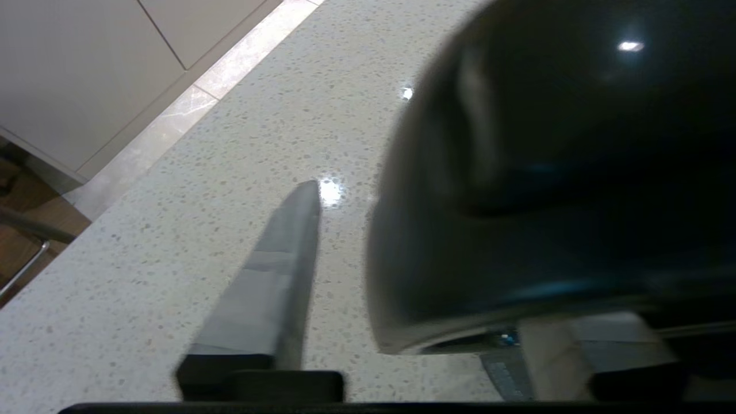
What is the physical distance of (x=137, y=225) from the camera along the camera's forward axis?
11.04 inches

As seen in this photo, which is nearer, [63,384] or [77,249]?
[63,384]

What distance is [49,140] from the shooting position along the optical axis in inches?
47.96

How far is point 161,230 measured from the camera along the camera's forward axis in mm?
277

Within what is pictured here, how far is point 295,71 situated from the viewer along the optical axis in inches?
12.86

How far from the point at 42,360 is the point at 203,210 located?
0.140m

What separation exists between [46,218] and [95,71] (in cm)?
57.6

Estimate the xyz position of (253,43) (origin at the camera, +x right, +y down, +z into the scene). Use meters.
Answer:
(-0.481, -0.712, 1.541)

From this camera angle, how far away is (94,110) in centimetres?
126.5

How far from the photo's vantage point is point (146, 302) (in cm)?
25.7

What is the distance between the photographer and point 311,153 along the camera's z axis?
0.292 meters

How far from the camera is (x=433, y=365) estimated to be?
0.227 meters

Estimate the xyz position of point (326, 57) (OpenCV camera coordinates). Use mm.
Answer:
(-38, -140, 331)

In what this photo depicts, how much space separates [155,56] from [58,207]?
66.3 cm

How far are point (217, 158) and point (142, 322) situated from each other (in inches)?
5.14

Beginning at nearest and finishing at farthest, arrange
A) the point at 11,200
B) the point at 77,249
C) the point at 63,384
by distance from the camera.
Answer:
the point at 63,384 → the point at 77,249 → the point at 11,200

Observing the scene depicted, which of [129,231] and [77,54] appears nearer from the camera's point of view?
[129,231]

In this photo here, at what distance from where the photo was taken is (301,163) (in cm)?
28.9

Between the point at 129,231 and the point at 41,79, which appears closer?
the point at 129,231

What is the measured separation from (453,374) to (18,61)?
1.430 metres

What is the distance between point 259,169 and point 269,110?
56 mm

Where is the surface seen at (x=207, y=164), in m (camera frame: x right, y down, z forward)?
(-0.129, -0.040, 0.295)

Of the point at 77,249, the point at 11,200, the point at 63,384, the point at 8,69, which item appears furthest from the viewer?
the point at 11,200
